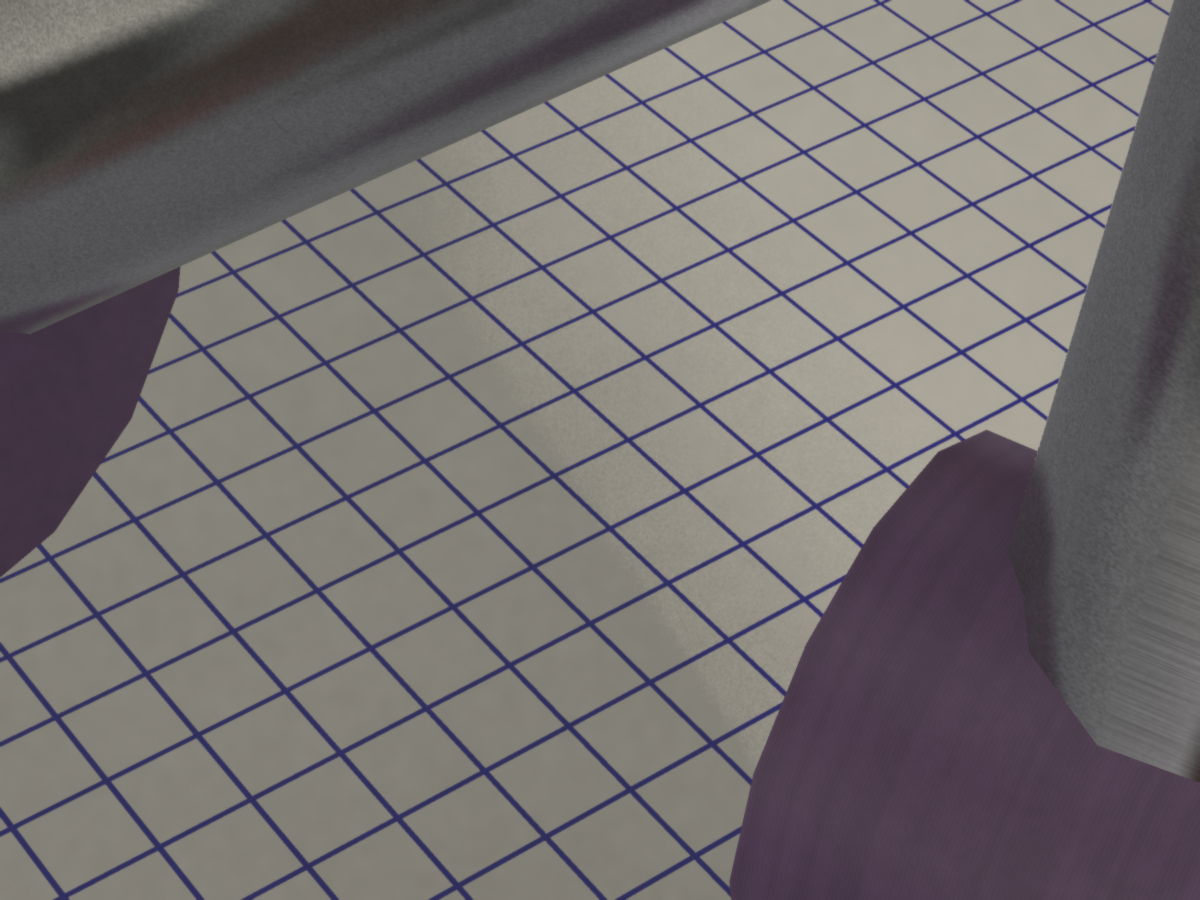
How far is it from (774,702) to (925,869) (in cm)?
29.8

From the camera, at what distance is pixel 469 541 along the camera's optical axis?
2.324 feet

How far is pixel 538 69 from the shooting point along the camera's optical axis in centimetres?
33.1

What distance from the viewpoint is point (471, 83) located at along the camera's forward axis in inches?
12.97

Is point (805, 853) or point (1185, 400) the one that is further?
point (805, 853)

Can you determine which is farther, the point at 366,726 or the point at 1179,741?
the point at 366,726

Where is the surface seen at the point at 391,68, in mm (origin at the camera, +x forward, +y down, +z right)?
(325, -46, -25)

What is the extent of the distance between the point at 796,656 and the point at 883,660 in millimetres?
306

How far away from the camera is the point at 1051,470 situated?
1.211 feet

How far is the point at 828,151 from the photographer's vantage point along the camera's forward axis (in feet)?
2.75

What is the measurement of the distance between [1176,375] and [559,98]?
530mm

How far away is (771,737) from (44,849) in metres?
0.30

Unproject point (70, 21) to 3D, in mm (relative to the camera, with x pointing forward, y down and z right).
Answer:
(320, -51, -62)

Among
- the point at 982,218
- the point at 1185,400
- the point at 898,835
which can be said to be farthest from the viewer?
the point at 982,218

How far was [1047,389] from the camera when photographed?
2.488ft

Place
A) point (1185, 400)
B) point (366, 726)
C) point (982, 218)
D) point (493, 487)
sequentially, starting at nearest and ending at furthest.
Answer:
point (1185, 400), point (366, 726), point (493, 487), point (982, 218)

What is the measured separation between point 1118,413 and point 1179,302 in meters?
0.02

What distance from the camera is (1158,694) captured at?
1.170ft

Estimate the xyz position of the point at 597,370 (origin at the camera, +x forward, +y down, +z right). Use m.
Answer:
(0.760, -0.022, -0.001)

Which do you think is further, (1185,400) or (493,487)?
(493,487)

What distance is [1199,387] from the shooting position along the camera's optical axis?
1.121 ft

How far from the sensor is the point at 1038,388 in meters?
0.76
